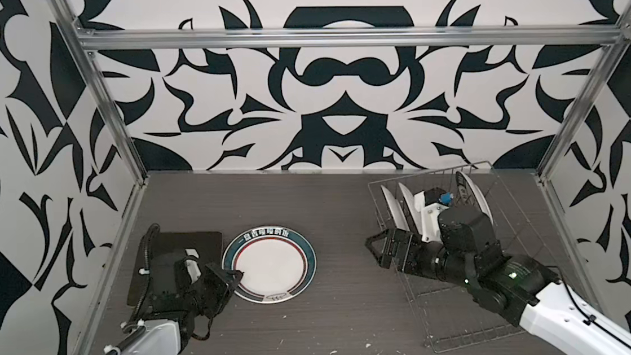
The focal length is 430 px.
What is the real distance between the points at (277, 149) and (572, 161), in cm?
81.6
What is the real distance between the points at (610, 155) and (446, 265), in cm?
66.7
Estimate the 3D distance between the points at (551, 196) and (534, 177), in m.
0.07
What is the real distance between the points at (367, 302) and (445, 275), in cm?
36.6
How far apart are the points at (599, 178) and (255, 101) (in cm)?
88.6
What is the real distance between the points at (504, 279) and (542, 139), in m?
0.83
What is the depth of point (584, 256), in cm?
111.9
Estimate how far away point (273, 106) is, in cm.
112.5
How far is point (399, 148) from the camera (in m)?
1.24
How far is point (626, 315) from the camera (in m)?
0.96
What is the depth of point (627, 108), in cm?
96.6
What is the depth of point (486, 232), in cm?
57.2
